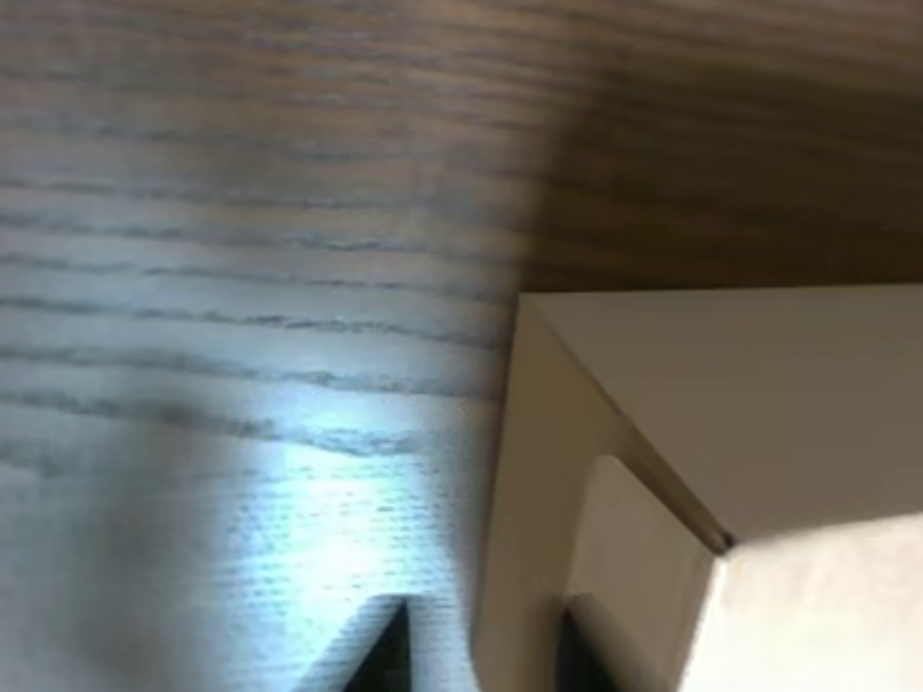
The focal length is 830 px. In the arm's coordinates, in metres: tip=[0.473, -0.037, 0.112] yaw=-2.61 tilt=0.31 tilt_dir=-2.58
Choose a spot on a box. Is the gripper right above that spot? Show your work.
Box: pixel (881, 494)
Spot straight below the gripper: (320, 279)
Gap right in the image ≈ 0.080 m
Gap up in the image ≈ -0.011 m
Image right, in the arm's axes = (cos(yaw), sin(yaw)) = (cos(-2.61), sin(-2.61)) = (-0.862, -0.507)
Image up, in the arm's axes = (-sin(yaw), cos(yaw)) = (0.507, -0.862)
Move = gap right × image right + gap up × image up = 0.080 × (-0.862, -0.507) + (-0.011) × (0.507, -0.862) = (-0.075, -0.031) m
Goal = tip + move = (0.473, -0.037) + (-0.075, -0.031) = (0.398, -0.068) m
Distance to move = √((-0.075)² + (-0.031)²) = 0.081 m
Lined up (within 0.02 m)? 0.081 ≥ 0.02, so no
